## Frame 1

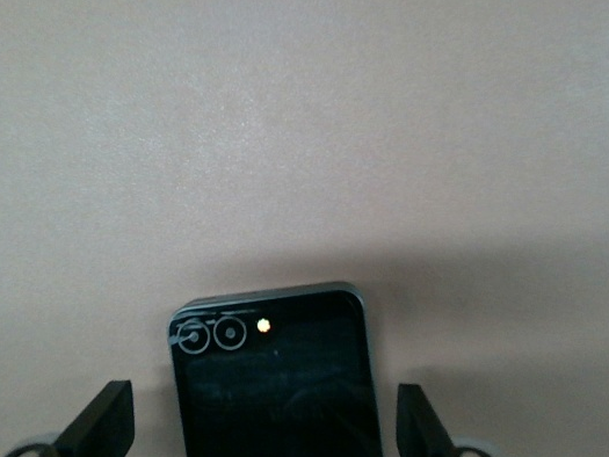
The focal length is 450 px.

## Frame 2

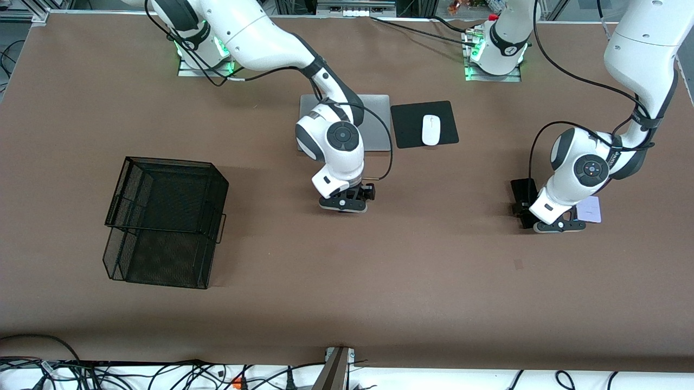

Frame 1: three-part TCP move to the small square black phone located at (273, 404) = Right: 2 mm; down: 1 mm; back: 6 mm
